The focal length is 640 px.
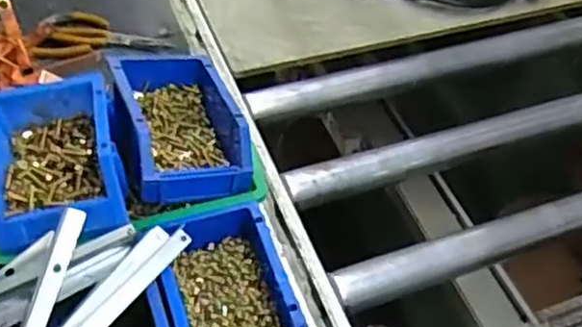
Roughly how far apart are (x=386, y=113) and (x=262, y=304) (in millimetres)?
663

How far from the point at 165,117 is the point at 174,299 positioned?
0.679 ft

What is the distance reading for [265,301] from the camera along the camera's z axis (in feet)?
1.819

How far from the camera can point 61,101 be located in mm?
623

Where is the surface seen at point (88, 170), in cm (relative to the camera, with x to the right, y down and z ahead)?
(-17.5, 0.8, 57.6)

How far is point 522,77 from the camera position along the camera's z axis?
198.4 centimetres

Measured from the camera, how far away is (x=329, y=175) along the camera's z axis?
2.477 feet

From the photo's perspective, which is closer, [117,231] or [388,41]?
[117,231]

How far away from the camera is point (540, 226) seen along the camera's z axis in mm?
711

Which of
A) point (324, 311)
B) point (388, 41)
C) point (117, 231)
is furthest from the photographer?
point (388, 41)

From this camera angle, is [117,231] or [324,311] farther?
[324,311]

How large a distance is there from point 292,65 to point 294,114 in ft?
0.211

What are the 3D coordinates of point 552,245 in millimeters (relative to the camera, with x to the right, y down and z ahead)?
(637, 199, 1494)

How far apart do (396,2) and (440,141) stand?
0.986 ft

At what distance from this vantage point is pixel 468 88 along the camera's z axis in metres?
1.955

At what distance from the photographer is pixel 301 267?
0.649 metres

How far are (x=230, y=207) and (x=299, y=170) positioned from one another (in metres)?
0.186

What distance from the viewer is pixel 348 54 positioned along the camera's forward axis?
89.5 cm

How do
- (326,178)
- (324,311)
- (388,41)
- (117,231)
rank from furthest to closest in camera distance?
(388,41), (326,178), (324,311), (117,231)

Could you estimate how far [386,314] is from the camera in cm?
147.8

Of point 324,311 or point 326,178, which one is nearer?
point 324,311

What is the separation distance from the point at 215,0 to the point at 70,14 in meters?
0.198

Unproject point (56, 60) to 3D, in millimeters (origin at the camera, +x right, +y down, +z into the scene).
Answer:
(-280, -121, 815)
